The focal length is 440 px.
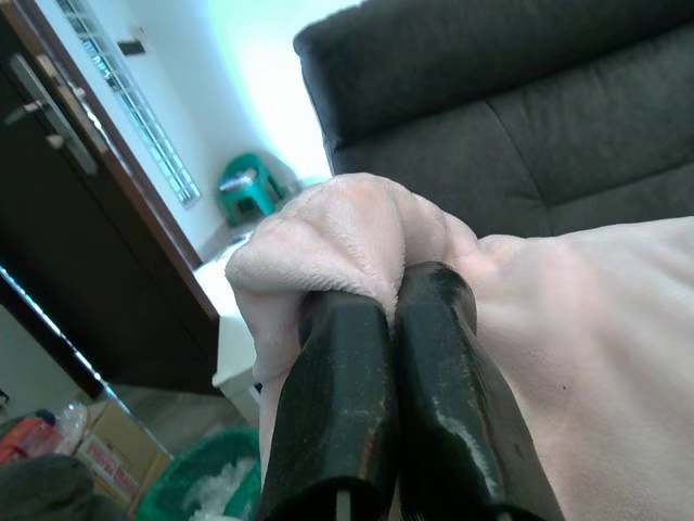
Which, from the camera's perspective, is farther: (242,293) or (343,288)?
(242,293)

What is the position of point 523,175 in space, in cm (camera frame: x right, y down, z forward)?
(27.0, -12.8, 66.0)

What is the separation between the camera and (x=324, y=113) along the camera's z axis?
2.451 feet

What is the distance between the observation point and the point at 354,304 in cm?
7.4

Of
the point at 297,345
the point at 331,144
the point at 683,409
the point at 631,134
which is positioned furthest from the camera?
the point at 331,144

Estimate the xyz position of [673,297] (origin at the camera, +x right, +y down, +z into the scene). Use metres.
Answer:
(0.075, 0.009, 0.099)

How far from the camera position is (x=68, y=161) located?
1091 millimetres

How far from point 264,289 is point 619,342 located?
0.081 metres

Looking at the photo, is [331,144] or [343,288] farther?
[331,144]

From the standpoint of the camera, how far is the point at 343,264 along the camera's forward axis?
8.5 centimetres

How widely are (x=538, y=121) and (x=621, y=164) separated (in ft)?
0.447

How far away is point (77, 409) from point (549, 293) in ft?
3.601

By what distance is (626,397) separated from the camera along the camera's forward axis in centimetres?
8.8

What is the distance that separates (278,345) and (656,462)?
0.080 metres

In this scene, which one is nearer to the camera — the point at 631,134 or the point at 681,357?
the point at 681,357

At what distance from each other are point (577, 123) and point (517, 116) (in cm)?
8.5

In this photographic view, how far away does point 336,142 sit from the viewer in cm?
76.0

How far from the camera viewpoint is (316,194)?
103mm

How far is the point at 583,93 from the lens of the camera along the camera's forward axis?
639 millimetres

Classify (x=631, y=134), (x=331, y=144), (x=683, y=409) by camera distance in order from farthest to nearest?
(x=331, y=144) > (x=631, y=134) > (x=683, y=409)

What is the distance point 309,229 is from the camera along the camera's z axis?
0.097 metres

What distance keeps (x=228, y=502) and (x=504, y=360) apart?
860mm

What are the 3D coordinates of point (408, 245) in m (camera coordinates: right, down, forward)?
(0.014, -0.003, 0.101)
